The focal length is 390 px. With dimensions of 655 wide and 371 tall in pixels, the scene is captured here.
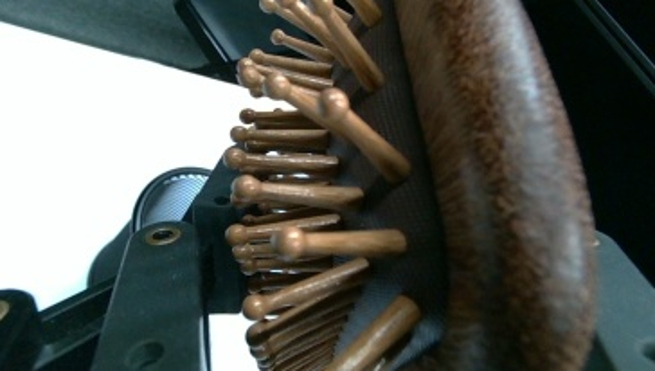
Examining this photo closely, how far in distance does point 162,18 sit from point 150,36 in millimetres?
130

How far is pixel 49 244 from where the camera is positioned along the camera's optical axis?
0.260 meters

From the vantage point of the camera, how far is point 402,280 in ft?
0.223

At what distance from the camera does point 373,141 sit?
6.8 centimetres

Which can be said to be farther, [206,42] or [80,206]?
[206,42]

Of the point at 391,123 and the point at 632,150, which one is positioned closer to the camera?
the point at 391,123

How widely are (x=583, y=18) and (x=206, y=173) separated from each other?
1.218 metres

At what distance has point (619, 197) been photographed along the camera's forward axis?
107.0 centimetres

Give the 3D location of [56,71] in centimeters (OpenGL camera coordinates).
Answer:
(-24.5, 10.3, -34.4)

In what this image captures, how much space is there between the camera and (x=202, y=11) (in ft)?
2.910

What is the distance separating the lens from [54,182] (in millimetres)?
280

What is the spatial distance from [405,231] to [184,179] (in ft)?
0.666

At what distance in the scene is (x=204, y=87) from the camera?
0.464m

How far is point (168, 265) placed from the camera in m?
0.074

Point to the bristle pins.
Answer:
(301, 191)

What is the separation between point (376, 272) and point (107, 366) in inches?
1.77

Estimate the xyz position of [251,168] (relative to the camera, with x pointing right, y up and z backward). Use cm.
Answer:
(-1.8, 0.4, -9.0)

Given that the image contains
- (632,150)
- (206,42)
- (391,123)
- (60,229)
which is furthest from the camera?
(632,150)
